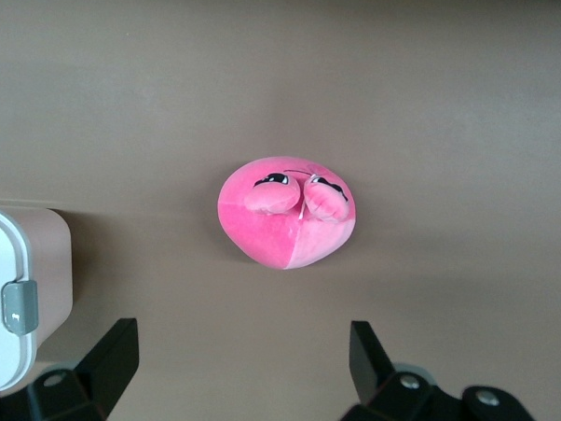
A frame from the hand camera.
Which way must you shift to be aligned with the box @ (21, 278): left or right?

left

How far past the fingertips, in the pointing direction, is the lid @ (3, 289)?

25.5 cm

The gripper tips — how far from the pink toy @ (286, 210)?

22.2 cm

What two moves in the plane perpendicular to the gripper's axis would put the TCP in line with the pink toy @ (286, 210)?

right 2.9 cm; up 2.2 cm

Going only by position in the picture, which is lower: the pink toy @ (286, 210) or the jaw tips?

the jaw tips

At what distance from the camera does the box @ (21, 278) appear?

43.3 cm

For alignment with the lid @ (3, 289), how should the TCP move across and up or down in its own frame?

left 30.5 cm; down 7.8 cm

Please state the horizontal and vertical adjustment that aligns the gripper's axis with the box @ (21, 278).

left 29.0 cm; down 6.8 cm

